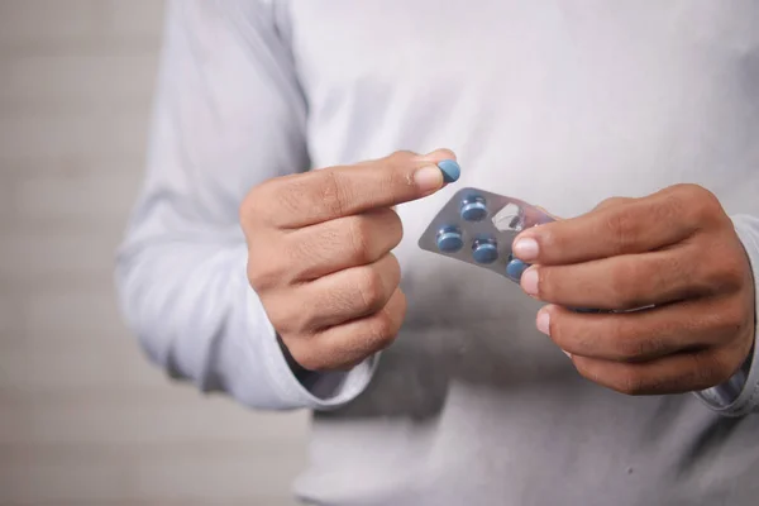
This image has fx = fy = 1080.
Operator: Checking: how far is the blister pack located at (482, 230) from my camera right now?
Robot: The blister pack located at (482, 230) has a depth from the camera of 0.455 m.
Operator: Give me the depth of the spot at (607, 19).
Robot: The distance from the camera to the spot at (607, 19) is 0.523 m.
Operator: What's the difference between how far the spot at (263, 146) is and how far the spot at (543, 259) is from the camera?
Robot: The depth of the spot at (263, 146) exceeds that of the spot at (543, 259) by 0.158 m.
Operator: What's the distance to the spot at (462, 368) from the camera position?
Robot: The estimated depth of the spot at (462, 368) from the camera is 0.545 m.
